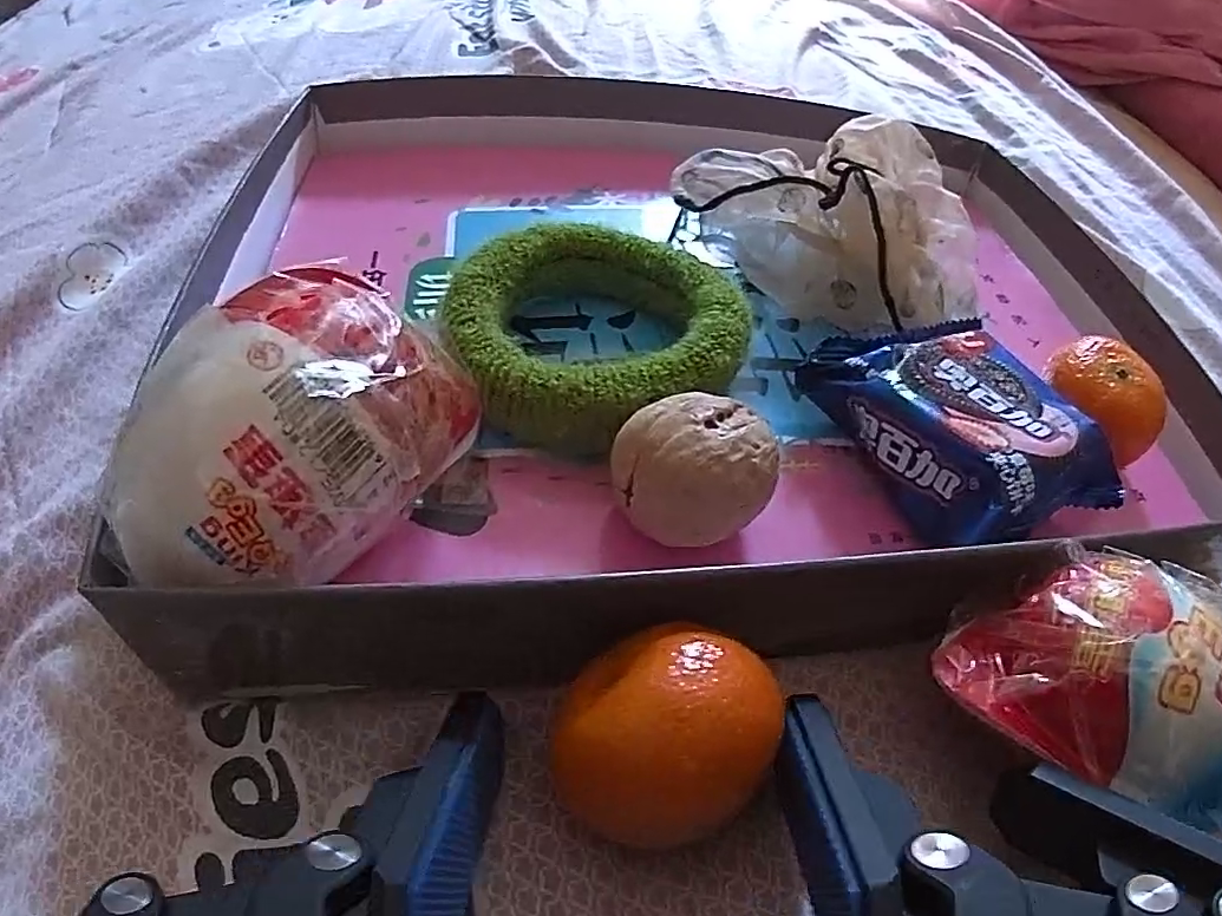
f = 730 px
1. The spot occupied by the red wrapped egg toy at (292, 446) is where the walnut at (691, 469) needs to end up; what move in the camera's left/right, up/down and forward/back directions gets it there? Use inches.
Left: 2.4 inches; up: 0.1 inches; back: 1.3 inches.
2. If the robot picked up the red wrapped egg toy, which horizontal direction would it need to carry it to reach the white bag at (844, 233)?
Right.
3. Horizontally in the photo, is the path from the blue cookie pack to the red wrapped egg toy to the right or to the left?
Left.
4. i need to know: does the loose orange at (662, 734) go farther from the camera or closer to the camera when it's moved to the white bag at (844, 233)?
Farther.
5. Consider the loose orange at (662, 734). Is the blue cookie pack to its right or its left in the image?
Right.
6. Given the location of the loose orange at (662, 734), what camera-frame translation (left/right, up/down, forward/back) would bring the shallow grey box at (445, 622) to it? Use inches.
Right: 1.3 inches; down: 0.6 inches; back: 0.4 inches.
